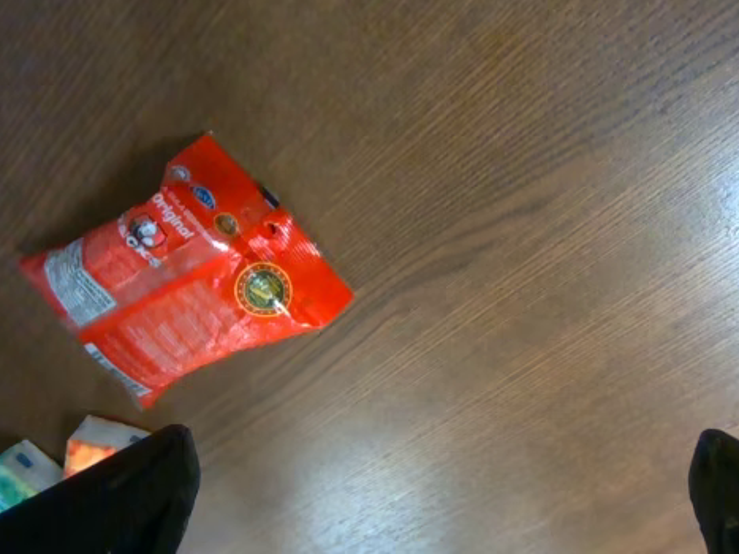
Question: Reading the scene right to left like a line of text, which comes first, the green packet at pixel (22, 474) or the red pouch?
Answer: The red pouch

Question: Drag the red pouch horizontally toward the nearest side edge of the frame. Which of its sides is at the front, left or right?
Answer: Left

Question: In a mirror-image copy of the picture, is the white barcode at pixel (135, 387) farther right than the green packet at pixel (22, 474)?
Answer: No

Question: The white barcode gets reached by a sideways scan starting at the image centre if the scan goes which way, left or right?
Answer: Left

